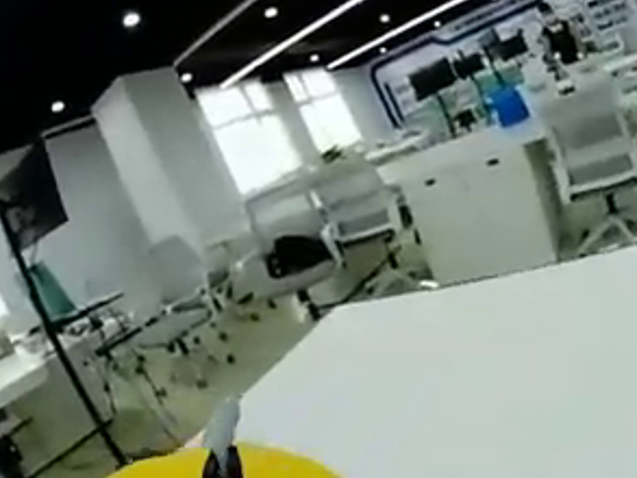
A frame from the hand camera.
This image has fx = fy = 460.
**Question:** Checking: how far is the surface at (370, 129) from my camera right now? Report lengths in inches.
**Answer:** 225.6 inches

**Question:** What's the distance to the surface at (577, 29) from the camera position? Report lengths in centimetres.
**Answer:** 462.6 centimetres

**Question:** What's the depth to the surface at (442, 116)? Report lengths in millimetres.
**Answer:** 5483 millimetres

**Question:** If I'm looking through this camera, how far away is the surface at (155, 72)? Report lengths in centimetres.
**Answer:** 443.4 centimetres

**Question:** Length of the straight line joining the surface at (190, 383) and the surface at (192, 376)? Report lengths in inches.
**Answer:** 4.8 inches

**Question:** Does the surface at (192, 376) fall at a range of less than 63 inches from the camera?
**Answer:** nope

